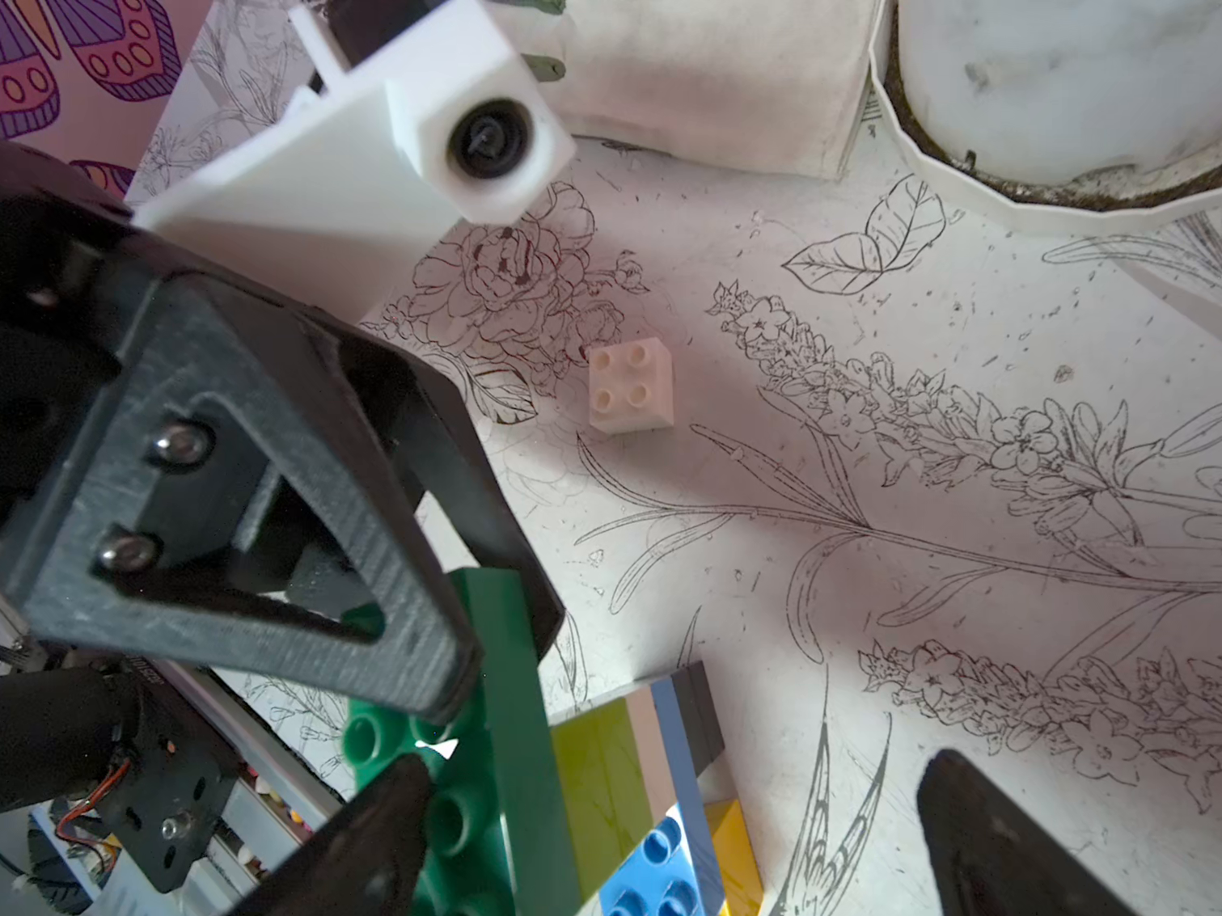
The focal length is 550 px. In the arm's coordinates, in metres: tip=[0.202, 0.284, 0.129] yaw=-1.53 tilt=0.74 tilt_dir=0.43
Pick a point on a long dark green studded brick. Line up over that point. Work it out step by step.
Long dark green studded brick: at (492, 907)
Going straight down, the gripper lands at: (785, 683)
Error right in the image ≈ -0.028 m
Error up in the image ≈ -0.017 m
Image right, in the arm's axes = (cos(yaw), sin(yaw)) = (cos(-1.53), sin(-1.53)) = (0.041, -0.999)
Image up, in the arm's axes = (-sin(yaw), cos(yaw)) = (0.999, 0.041)
Move = error right × image right + error up × image up = -0.028 × (0.041, -0.999) + (-0.017) × (0.999, 0.041) = (-0.018, 0.027) m
New position = tip + move = (0.202, 0.284) + (-0.018, 0.027) = (0.184, 0.311) m
Distance to move = √((-0.018)² + 0.027²) = 0.032 m
Lined up already (within 0.02 m)? 0.032 ≥ 0.02, so no
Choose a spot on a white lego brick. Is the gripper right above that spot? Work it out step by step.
White lego brick: at (627, 369)
Going straight down, the gripper lands at: (785, 683)
Error right in the image ≈ -0.057 m
Error up in the image ≈ 0.117 m
Image right, in the arm's axes = (cos(yaw), sin(yaw)) = (cos(-1.53), sin(-1.53)) = (0.041, -0.999)
Image up, in the arm's axes = (-sin(yaw), cos(yaw)) = (0.999, 0.041)
Move = error right × image right + error up × image up = -0.057 × (0.041, -0.999) + 0.117 × (0.999, 0.041) = (0.115, 0.062) m
New position = tip + move = (0.202, 0.284) + (0.115, 0.062) = (0.317, 0.346) m
Distance to move = √(0.115² + 0.062²) = 0.131 m
Lined up (within 0.02 m)? 0.131 ≥ 0.02, so no
